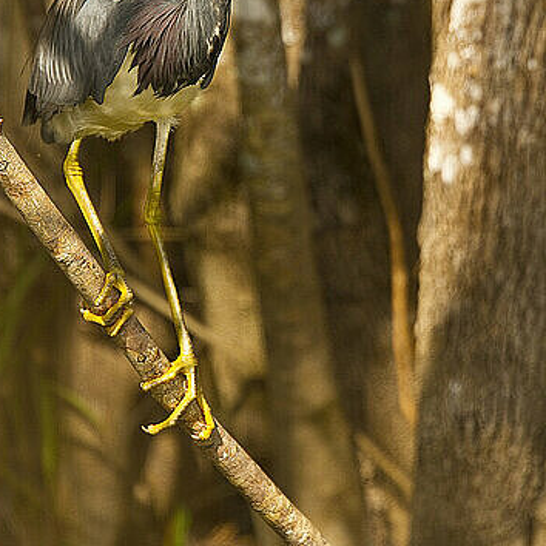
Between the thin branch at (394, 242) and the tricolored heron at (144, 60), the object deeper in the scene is the thin branch.
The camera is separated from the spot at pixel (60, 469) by 1.82 m.
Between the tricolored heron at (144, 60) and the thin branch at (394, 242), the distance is 0.55 m.
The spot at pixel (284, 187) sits 1.63 m from the camera.
